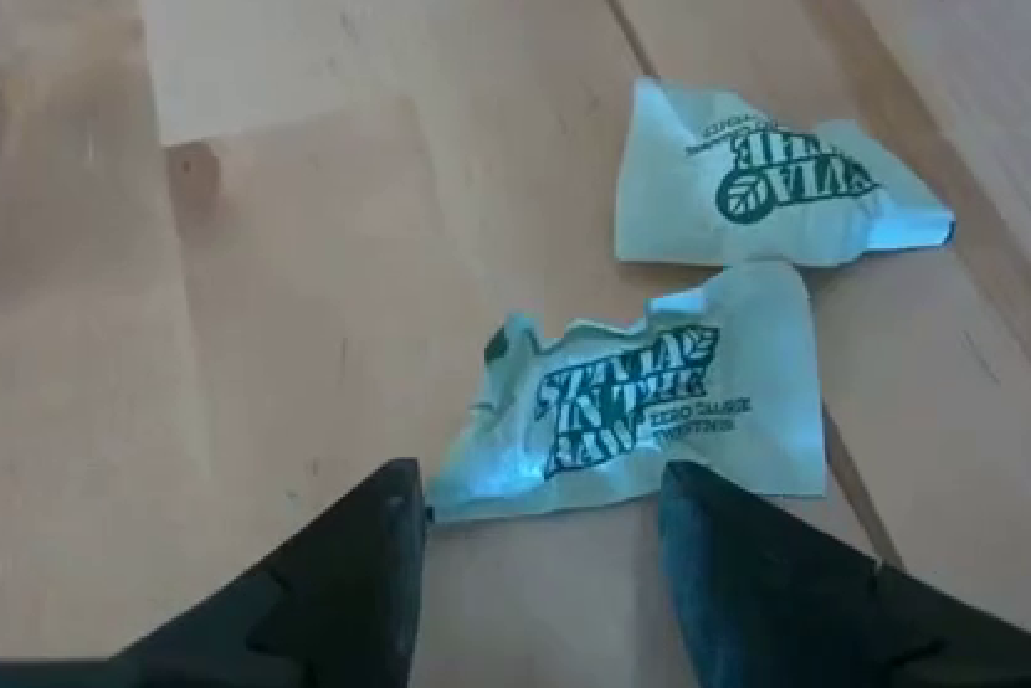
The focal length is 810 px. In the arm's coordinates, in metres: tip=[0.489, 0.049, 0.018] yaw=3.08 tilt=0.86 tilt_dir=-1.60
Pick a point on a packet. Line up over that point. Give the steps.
Packet: pixel (689, 386)
Where the gripper would land: (546, 495)
Offset right in the picture ≈ 0.020 m
Offset up in the picture ≈ 0.014 m
Picture right, in the arm's axes = (cos(yaw), sin(yaw)) = (cos(3.08), sin(3.08)) = (-0.998, 0.062)
Picture up, in the arm's axes = (-sin(yaw), cos(yaw)) = (-0.062, -0.998)
Move = offset right × picture right + offset up × picture up = 0.020 × (-0.998, 0.062) + 0.014 × (-0.062, -0.998) = (-0.021, -0.013) m
Target = tip + move = (0.489, 0.049) + (-0.021, -0.013) = (0.468, 0.036) m
Length of the move = √((-0.021)² + (-0.013)²) = 0.025 m
Lined up before the move (within 0.02 m)? 0.025 ≥ 0.02, so no
